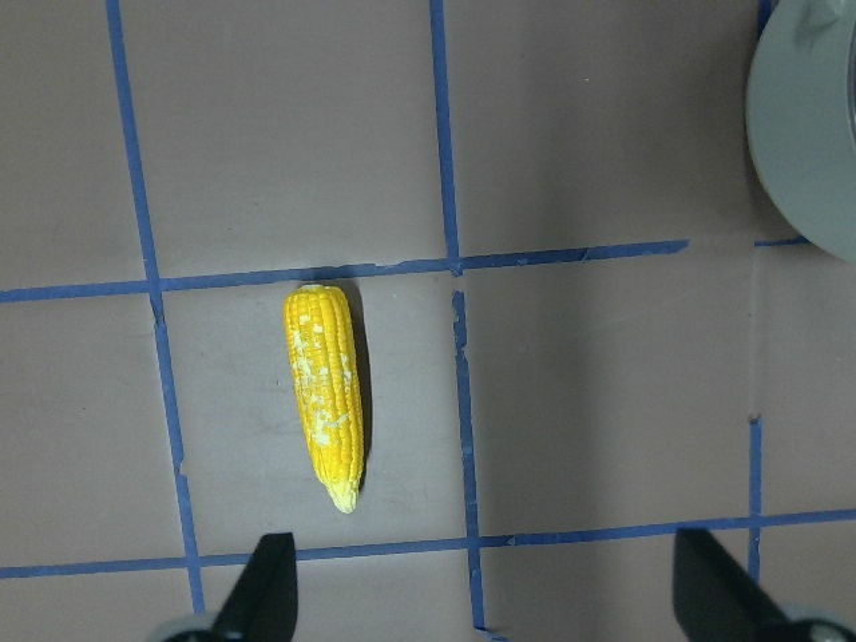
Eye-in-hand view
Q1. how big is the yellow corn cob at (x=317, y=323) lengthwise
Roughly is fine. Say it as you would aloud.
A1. Seven inches

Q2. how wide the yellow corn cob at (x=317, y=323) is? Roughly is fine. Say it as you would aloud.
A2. Two inches

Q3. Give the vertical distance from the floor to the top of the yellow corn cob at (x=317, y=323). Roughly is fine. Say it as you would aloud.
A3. Two inches

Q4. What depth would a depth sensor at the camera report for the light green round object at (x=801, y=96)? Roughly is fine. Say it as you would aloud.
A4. Sixteen inches

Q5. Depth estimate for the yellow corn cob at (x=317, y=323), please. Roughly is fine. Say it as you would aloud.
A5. Eighteen inches

